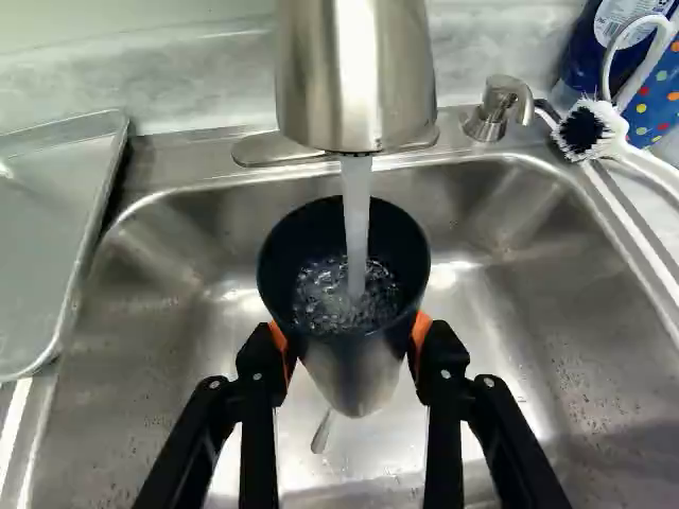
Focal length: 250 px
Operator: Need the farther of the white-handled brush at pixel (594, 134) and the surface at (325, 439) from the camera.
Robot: My answer is the surface at (325, 439).
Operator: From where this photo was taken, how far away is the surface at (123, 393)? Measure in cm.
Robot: Maybe 24.2 centimetres.
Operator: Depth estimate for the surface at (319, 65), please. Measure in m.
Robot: Roughly 0.066 metres from the viewpoint.
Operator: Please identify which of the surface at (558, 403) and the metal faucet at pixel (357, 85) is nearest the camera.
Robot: The metal faucet at pixel (357, 85) sits closer.
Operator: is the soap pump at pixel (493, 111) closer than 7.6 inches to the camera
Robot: nope
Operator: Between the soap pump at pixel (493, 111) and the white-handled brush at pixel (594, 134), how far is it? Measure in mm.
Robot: The distance is about 108 millimetres.
